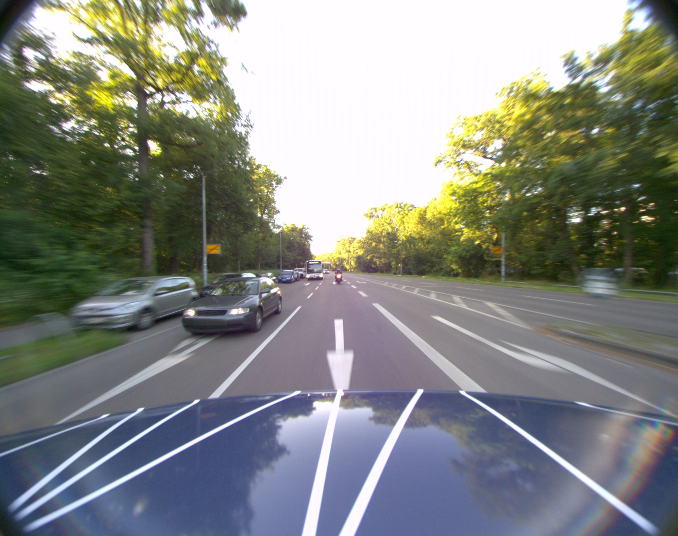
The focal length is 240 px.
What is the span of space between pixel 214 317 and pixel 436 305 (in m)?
8.58

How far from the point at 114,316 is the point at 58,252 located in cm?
477

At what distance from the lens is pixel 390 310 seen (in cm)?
943

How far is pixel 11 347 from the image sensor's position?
18.5 ft

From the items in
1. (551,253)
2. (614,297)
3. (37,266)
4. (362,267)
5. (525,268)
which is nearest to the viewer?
(614,297)

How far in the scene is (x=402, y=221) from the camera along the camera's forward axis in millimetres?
57553

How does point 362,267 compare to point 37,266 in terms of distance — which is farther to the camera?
point 362,267

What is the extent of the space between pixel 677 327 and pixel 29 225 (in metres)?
20.8

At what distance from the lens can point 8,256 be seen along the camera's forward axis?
26.7ft

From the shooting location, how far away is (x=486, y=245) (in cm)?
2700

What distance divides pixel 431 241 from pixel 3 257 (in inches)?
1628

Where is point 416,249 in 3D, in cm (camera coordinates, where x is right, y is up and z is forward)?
(1284, 360, 4035)

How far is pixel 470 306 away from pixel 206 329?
949cm

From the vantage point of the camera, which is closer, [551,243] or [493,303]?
[493,303]

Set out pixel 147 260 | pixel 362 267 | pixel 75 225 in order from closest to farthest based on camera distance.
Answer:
pixel 75 225 < pixel 147 260 < pixel 362 267

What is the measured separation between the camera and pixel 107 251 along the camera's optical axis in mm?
12281

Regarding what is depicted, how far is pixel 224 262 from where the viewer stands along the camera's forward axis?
29797mm

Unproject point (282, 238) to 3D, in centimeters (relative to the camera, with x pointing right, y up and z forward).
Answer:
(-1329, 745, 5516)

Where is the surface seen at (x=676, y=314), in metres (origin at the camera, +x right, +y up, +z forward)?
(10.58, -1.37, 7.51)

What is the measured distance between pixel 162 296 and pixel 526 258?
26.9 m

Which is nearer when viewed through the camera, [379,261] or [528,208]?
[528,208]

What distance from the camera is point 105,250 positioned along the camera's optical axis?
12188mm

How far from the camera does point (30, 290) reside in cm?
770
